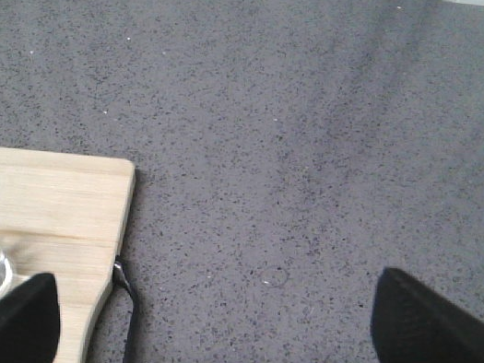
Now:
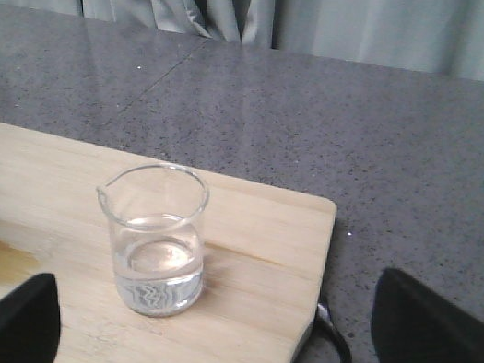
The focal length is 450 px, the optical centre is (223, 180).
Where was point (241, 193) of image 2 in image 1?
[45, 169]
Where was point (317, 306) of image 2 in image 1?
[114, 267]
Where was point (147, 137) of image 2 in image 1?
out of view
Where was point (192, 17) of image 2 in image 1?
out of view
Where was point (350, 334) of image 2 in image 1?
[145, 279]
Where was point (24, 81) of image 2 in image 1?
out of view
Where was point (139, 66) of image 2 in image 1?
out of view
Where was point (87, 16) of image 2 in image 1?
out of view
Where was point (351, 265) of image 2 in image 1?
[150, 216]
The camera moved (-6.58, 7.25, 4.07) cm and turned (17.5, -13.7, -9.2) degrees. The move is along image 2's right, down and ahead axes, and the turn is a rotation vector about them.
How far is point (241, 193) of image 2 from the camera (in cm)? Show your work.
Match in image 1: (45, 169)
Lens distortion: small
Without the rotation = (45, 169) rotated by (-17.5, 13.7, 9.2) degrees = (150, 287)
Parallax in y = 287 - 193 = 94 px
Pixels from centre = 287 - 180 = 107 px
Depth = (focal length * move down - pixels from centre * move ahead) / parallax = (450 * 7.25 - 107 * 4.07) / 94 = (3262.5 - 435.49) / 94 = 2827.01 / 94 = 30.1 cm
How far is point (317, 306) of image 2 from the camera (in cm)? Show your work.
Match in image 1: (114, 267)
Lens distortion: small
Without the rotation = (114, 267) rotated by (-17.5, 13.7, 9.2) degrees = (193, 406)
Parallax in x = 193 - 317 = -124 px
Pixels from centre = 193 - 223 = -30 px
Depth = (focal length * move right - pixels from centre * move ahead) / parallax = (450 * (-6.58) - (-30) * 4.07) / (-124) = (-2961 - (-122.1)) / (-124) = -2838.9 / (-124) = 22.9 cm
